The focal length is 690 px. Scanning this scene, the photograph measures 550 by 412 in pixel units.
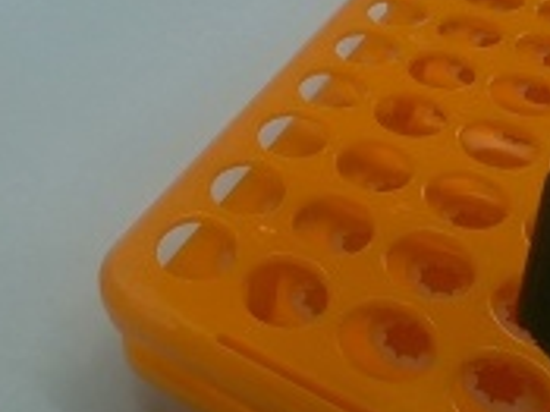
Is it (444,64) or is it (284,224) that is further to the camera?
(444,64)

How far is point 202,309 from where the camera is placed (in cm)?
14.2

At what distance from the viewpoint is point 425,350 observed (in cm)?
14.1

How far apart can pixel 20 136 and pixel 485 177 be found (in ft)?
0.545

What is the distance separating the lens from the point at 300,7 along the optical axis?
12.39 inches

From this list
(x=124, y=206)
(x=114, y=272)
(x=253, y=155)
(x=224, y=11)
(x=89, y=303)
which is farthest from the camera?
(x=224, y=11)

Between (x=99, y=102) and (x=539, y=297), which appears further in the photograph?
(x=99, y=102)

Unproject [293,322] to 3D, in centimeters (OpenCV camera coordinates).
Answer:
(0.3, 2.5, 14.8)

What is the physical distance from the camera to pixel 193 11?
31.2 centimetres

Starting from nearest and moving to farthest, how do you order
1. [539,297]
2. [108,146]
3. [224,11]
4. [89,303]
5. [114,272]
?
[539,297], [114,272], [89,303], [108,146], [224,11]

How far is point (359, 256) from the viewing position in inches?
6.04

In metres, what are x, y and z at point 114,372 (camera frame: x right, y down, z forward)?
(-0.044, 0.046, 0.183)

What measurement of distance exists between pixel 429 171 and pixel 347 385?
0.203 ft

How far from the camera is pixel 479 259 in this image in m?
0.154

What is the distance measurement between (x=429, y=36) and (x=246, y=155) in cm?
7.5

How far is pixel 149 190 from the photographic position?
0.231 metres

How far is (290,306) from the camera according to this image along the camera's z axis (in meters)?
0.151

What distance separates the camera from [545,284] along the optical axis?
9.0 cm

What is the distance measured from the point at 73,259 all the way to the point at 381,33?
0.383 ft

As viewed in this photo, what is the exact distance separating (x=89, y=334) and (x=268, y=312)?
0.221ft

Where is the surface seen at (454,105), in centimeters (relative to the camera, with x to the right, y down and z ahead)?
(4.6, -2.6, 19.0)
